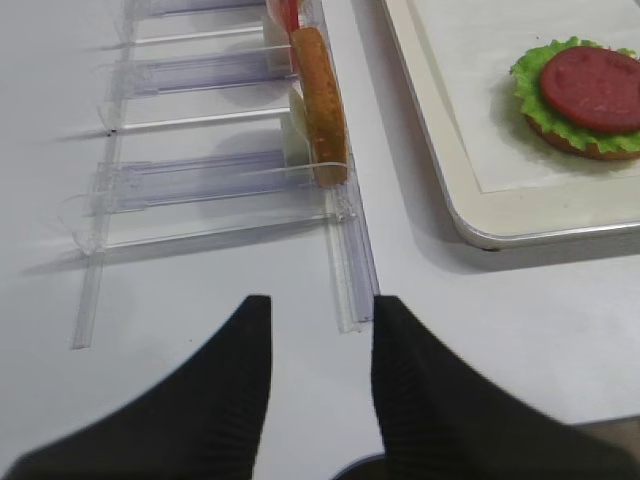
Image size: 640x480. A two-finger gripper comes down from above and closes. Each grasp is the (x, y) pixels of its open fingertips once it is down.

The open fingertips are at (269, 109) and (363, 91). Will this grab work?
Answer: Yes

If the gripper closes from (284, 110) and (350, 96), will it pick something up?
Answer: Yes

